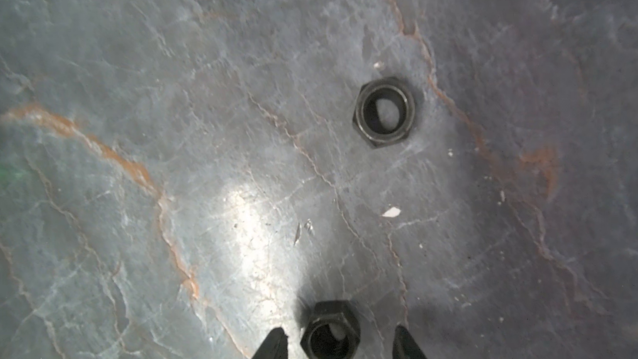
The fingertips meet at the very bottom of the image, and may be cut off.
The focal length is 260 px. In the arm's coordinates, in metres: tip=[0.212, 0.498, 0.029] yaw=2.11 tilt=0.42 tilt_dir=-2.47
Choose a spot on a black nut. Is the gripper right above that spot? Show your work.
Black nut: at (331, 337)
Where the gripper would land: (338, 325)
Error right in the image ≈ -0.003 m
Error up in the image ≈ -0.004 m
Image right, in the arm's axes = (cos(yaw), sin(yaw)) = (cos(2.11), sin(2.11)) = (-0.513, 0.858)
Image up, in the arm's axes = (-sin(yaw), cos(yaw)) = (-0.858, -0.513)
Move = error right × image right + error up × image up = -0.003 × (-0.513, 0.858) + (-0.004) × (-0.858, -0.513) = (0.005, -0.001) m
Target = tip + move = (0.212, 0.498) + (0.005, -0.001) = (0.217, 0.497) m
Distance to move = √(0.005² + (-0.001)²) = 0.005 m
Lined up (within 0.02 m)? 0.005 < 0.02, so yes
